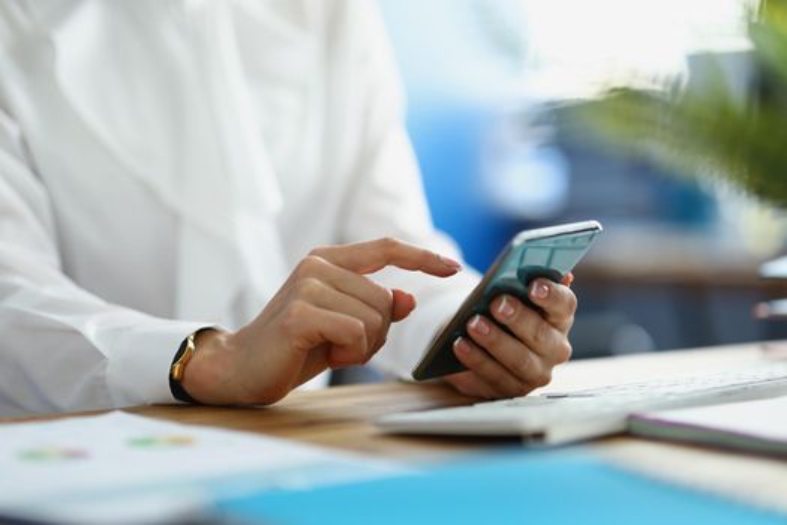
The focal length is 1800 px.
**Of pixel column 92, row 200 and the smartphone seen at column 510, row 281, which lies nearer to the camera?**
It's the smartphone seen at column 510, row 281.

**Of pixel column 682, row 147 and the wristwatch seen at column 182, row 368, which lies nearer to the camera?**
It's the wristwatch seen at column 182, row 368.

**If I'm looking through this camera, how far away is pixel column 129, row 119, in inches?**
Roughly 56.8 inches from the viewpoint.

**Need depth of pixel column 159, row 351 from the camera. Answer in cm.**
About 110.2 centimetres.

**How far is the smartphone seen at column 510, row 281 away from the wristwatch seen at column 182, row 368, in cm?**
About 20.6 centimetres, straight-line.

